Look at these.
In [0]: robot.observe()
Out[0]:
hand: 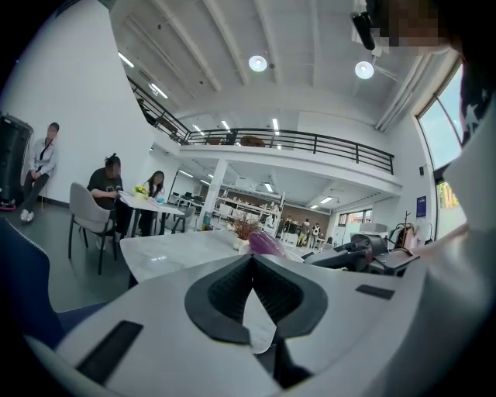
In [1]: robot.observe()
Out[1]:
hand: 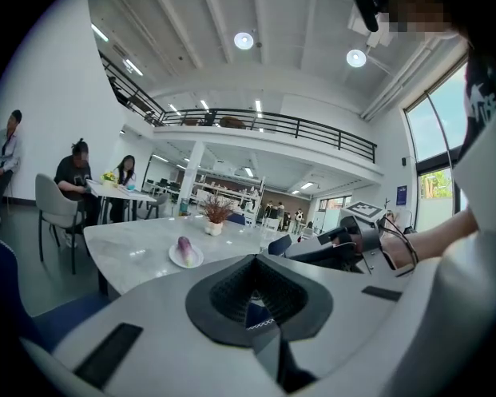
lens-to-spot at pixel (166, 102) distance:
5.52 meters
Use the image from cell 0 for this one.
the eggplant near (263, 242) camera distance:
0.23 meters
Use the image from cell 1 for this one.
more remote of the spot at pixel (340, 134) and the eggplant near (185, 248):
the spot at pixel (340, 134)
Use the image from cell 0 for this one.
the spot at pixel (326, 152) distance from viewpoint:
2.96 meters
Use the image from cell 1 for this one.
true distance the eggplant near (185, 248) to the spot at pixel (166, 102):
9.37 meters
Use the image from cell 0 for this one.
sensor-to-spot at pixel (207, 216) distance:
3.24 meters
